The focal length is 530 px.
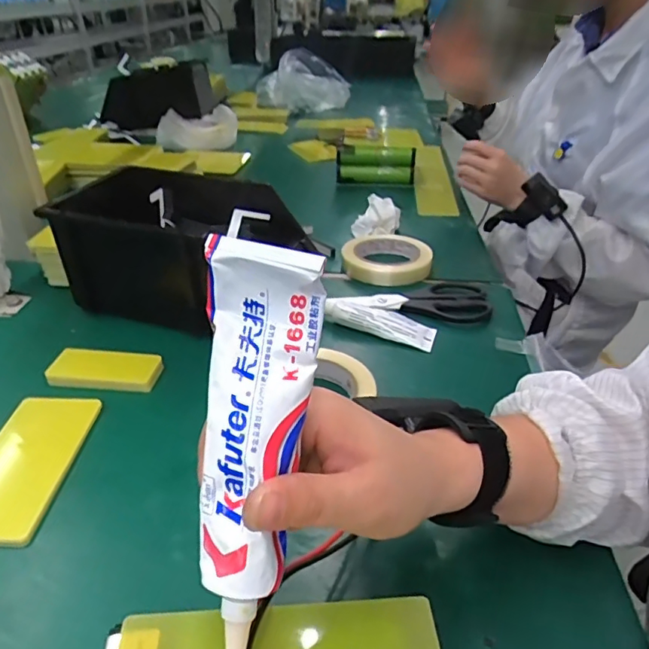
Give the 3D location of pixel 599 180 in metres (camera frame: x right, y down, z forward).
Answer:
(0.404, -0.212, 0.781)

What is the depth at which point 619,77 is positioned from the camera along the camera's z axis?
822mm

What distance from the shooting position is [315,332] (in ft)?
0.652

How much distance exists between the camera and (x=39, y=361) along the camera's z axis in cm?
51.9

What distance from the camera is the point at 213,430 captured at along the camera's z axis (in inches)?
7.95

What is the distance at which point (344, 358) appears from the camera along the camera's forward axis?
1.616 ft

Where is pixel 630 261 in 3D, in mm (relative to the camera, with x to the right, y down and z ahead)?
(441, -91, 768)

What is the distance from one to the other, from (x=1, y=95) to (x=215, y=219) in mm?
270

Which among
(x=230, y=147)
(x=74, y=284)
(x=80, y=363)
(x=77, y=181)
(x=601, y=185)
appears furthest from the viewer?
(x=230, y=147)

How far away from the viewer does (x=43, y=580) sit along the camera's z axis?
1.116ft

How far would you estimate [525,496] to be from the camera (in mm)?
302

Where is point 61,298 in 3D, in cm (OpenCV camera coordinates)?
(-29.9, -2.9, 60.4)

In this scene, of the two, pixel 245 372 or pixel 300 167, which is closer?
pixel 245 372

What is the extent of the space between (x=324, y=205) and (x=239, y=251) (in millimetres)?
795

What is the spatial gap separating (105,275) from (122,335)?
2.52 inches

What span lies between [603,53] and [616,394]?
2.375 feet

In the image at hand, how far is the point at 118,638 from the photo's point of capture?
0.239 metres

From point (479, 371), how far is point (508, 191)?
41.1 cm

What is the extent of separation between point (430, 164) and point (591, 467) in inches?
33.93

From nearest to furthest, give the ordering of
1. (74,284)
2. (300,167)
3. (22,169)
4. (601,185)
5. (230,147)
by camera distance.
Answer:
1. (74,284)
2. (22,169)
3. (601,185)
4. (300,167)
5. (230,147)

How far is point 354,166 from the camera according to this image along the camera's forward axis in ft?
3.137

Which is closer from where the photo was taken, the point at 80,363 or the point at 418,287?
the point at 80,363

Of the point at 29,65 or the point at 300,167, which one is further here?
the point at 29,65
